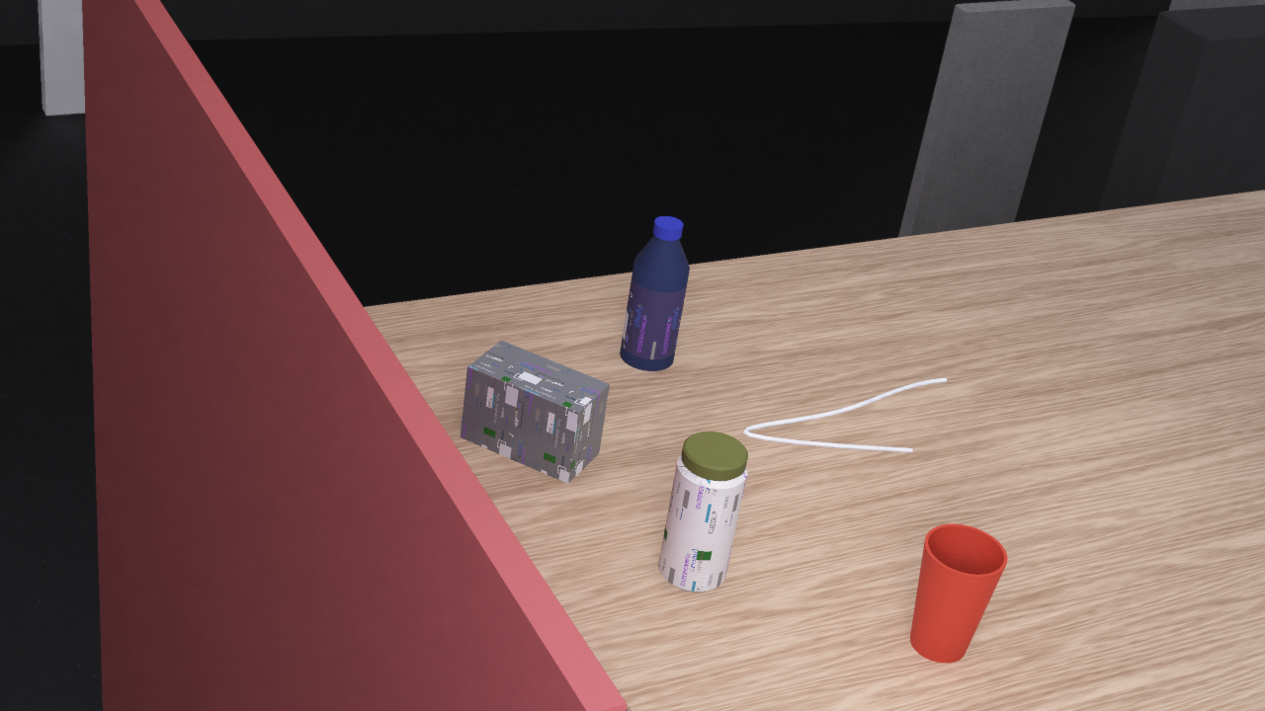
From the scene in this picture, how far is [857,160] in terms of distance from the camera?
450.2 cm

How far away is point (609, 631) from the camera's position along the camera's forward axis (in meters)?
1.545

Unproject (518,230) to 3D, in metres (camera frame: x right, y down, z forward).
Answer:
(-0.254, -0.278, 3.942)

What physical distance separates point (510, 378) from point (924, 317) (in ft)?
1.994

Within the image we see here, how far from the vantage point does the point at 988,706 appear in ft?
5.018

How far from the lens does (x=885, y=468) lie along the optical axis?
5.957ft

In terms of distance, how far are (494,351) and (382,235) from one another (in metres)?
2.149

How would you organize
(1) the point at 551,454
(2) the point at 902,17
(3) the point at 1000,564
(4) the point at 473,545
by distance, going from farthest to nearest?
(2) the point at 902,17
(1) the point at 551,454
(3) the point at 1000,564
(4) the point at 473,545

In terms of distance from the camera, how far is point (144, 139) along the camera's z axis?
58.12 inches

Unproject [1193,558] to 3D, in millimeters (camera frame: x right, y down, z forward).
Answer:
(555, 201, 1756)

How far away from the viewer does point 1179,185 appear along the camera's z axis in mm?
2943

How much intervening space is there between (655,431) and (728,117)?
2.900 m

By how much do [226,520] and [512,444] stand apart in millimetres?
389

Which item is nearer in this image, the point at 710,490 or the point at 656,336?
the point at 710,490

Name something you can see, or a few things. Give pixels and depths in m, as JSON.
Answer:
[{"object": "box", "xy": [534, 411], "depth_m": 1.699}, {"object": "cup", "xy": [953, 592], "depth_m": 1.518}]

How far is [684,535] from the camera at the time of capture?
157.0 cm

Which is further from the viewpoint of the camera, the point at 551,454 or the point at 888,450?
the point at 888,450

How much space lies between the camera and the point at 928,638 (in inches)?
61.38
